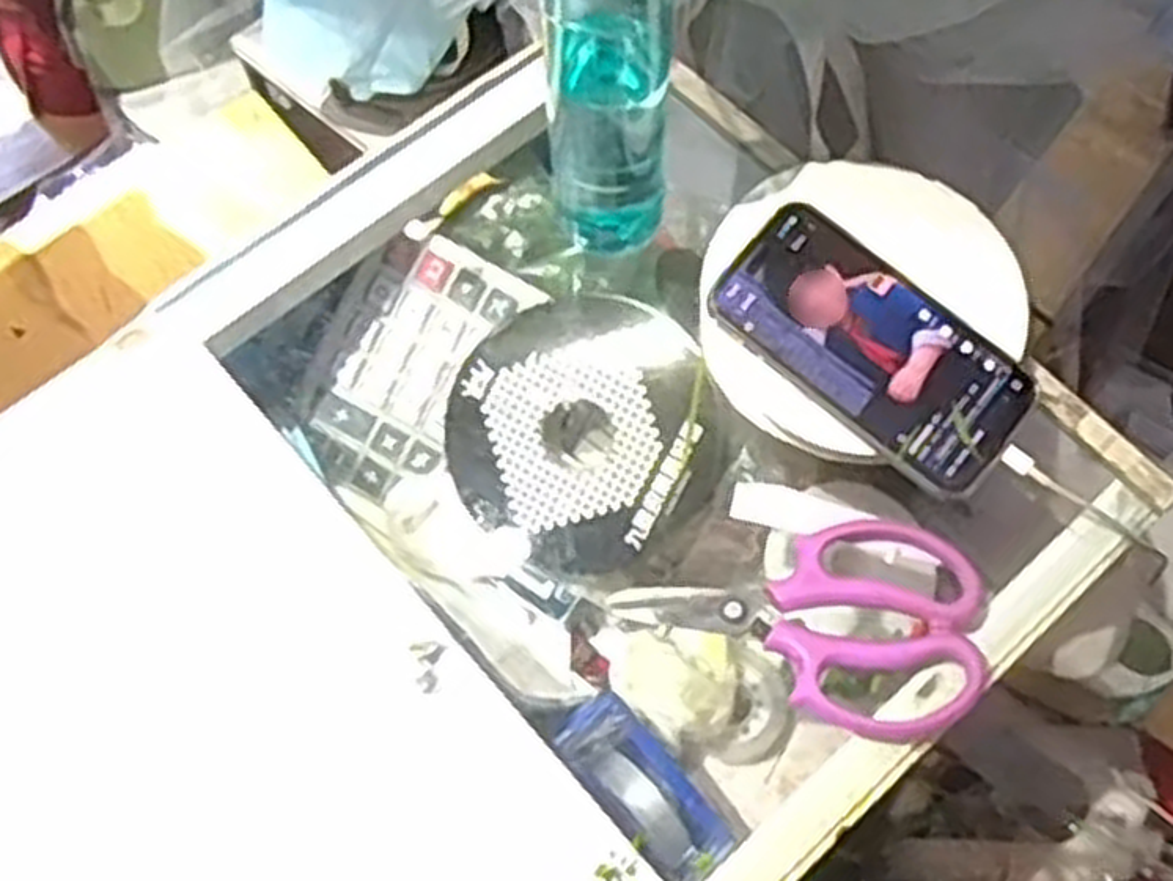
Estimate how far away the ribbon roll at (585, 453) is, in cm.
63.9
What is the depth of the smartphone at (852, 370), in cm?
54.8
